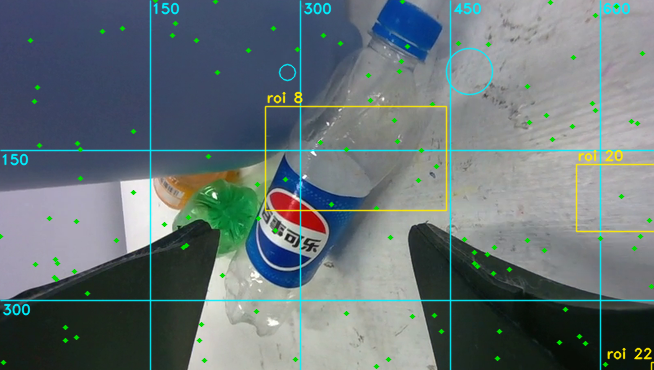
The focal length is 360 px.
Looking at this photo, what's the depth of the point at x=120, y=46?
about 13.3cm
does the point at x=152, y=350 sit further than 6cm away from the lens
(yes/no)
yes
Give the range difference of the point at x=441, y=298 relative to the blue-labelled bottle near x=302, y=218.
about -8.4cm
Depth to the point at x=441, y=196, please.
about 19.4cm
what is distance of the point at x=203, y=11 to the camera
about 14.9cm
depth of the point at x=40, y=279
about 62.8cm
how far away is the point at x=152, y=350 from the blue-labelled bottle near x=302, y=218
about 11.4cm
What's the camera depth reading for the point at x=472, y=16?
about 17.7cm
